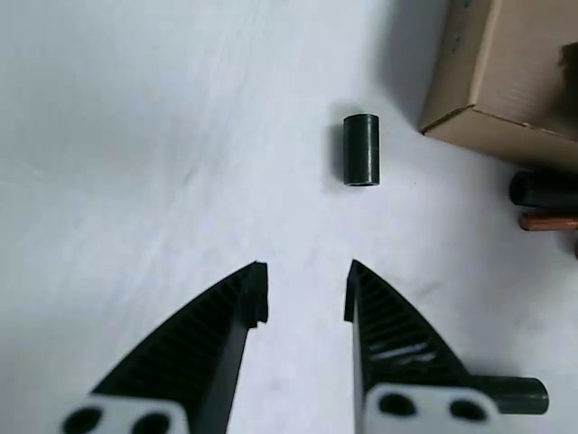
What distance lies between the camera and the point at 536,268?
23.4 centimetres

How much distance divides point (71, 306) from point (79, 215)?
46 millimetres

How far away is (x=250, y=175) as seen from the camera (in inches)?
8.77

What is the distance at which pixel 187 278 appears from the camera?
215 millimetres

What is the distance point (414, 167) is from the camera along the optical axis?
0.23 meters

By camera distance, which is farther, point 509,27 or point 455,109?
point 509,27

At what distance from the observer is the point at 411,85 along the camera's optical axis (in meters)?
0.24

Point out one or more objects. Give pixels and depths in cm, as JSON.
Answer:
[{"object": "loose black sleeve", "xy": [361, 149], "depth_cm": 21.1}]

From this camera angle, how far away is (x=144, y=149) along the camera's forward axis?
21.8 cm

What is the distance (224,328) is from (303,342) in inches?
4.92

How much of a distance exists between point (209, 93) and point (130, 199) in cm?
7.1

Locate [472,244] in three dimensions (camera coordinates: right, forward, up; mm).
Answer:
(104, 232, -16)

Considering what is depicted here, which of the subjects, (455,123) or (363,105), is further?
(363,105)

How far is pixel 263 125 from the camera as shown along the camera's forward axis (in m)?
0.23

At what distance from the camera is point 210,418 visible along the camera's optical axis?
0.08 m

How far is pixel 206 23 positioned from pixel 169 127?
0.06 meters

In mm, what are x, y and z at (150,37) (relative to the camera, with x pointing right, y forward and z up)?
(-76, 225, 98)

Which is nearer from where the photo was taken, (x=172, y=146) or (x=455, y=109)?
(x=455, y=109)
